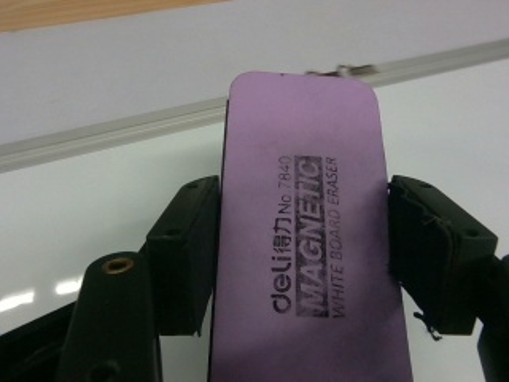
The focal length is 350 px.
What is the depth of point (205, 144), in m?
0.19
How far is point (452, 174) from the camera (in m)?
0.19
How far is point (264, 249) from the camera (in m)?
0.08
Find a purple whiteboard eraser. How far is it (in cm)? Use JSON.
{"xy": [310, 323], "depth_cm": 7.8}
